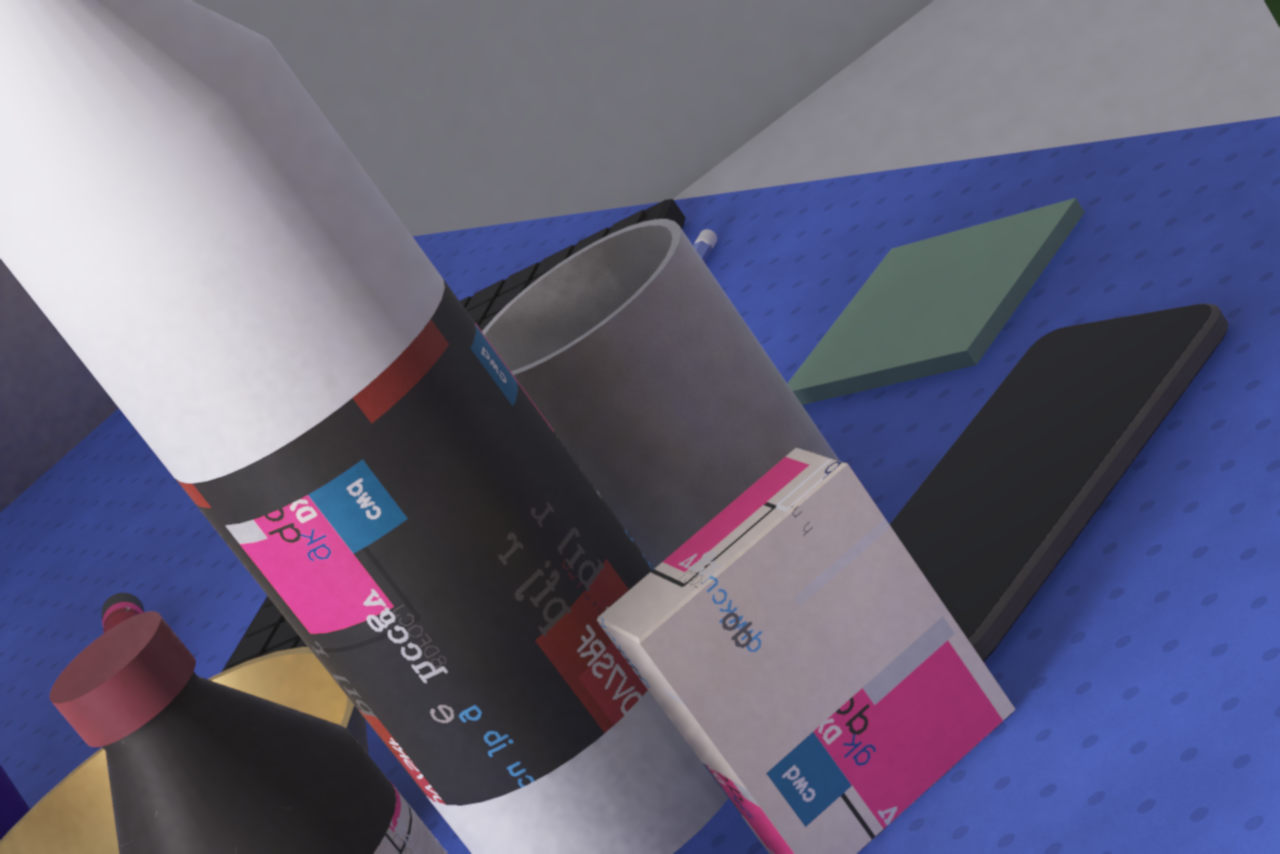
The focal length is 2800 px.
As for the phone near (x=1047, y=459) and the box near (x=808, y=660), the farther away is the phone.
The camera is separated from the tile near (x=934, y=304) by 94 cm.
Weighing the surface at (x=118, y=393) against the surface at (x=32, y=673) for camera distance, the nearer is the surface at (x=118, y=393).
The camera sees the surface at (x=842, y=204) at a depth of 110 cm.
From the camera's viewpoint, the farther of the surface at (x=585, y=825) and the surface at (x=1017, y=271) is the surface at (x=1017, y=271).
